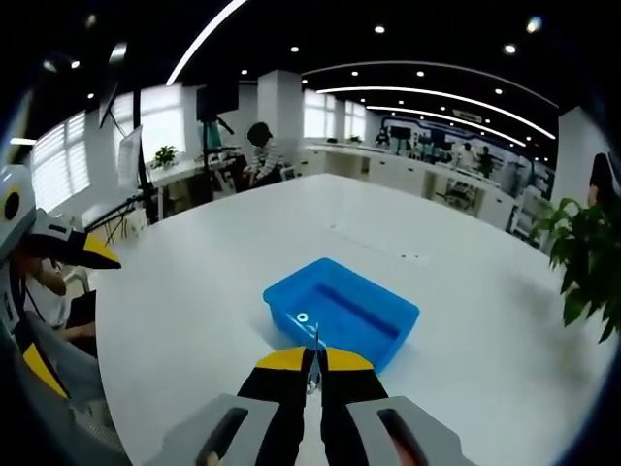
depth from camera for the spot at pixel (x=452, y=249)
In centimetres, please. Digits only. 45.6
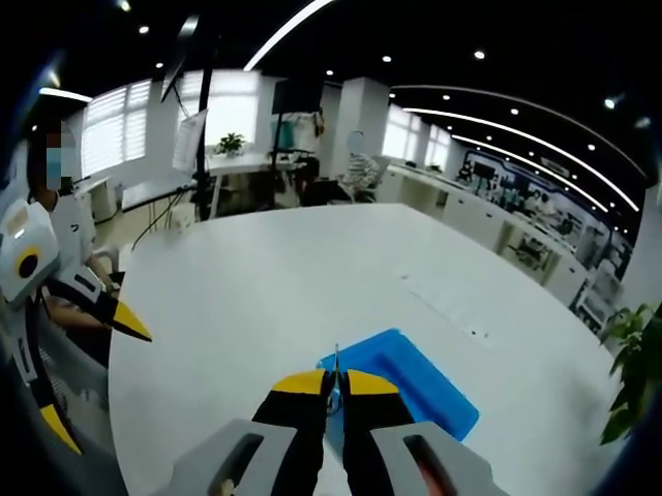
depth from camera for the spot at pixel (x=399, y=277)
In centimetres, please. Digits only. 48.0
